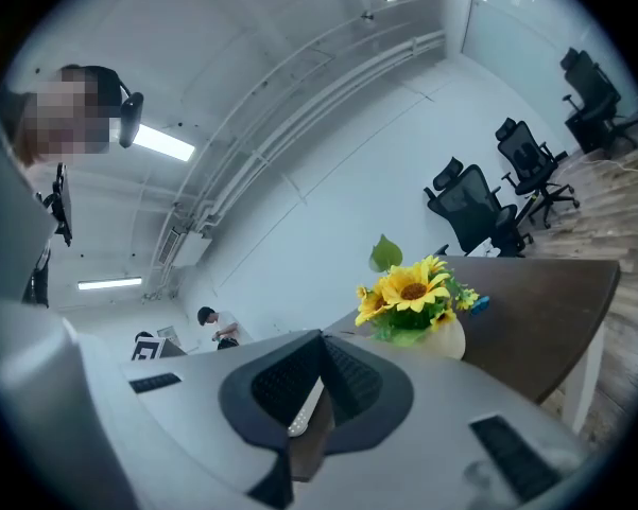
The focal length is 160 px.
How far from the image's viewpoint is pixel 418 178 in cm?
158.8

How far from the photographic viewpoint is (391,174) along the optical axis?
1.703 metres

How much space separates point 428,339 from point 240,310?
301.3cm

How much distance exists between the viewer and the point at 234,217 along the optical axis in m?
2.586

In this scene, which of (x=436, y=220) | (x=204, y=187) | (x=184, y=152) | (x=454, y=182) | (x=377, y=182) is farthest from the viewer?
(x=204, y=187)

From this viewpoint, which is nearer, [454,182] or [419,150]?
[454,182]

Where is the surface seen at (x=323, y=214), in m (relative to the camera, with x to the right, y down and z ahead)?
(0.054, -0.520, 2.024)

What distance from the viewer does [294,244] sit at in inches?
85.98

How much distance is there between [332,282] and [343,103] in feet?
8.751

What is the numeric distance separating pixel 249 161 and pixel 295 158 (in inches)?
28.12

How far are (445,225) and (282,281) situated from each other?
7.229ft

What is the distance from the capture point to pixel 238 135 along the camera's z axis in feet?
6.492

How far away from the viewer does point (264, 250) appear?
2.363 meters

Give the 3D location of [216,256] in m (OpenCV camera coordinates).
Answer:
(-1.992, 0.028, 2.802)

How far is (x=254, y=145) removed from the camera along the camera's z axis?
224.7 cm

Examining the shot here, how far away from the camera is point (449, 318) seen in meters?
0.154

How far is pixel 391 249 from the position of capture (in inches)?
10.40

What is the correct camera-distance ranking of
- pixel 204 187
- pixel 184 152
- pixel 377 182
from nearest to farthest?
1. pixel 184 152
2. pixel 377 182
3. pixel 204 187

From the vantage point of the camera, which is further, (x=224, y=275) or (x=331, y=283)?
(x=224, y=275)

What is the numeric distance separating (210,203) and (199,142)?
2.997 feet

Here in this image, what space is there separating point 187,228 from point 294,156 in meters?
2.104

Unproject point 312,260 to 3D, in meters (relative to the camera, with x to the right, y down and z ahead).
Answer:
(-0.084, 0.070, 2.098)
